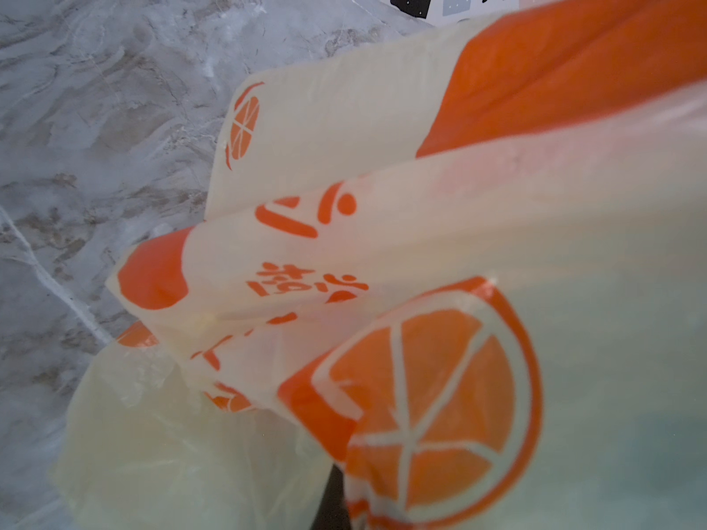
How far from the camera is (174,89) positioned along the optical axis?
0.266 meters

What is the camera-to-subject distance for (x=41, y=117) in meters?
0.227

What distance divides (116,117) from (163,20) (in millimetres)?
108

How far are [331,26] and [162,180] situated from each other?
25.8 cm

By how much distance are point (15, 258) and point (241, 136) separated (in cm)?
17.2

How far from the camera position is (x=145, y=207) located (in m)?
0.229

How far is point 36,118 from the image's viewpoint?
22.6cm

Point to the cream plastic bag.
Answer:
(360,137)

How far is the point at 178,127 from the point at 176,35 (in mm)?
93

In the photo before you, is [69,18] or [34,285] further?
[69,18]

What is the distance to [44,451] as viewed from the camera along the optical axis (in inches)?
6.72

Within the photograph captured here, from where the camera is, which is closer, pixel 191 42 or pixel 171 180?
pixel 171 180

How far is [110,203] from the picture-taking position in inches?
8.75

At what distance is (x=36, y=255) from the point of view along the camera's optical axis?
0.653 feet

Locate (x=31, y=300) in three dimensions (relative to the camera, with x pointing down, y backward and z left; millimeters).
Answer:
(20, -191, 198)

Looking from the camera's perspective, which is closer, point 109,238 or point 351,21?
point 109,238

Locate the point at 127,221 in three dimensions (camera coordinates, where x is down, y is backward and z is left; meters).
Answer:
(-0.028, -0.222, 0.161)

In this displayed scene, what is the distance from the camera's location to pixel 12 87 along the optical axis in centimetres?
22.8
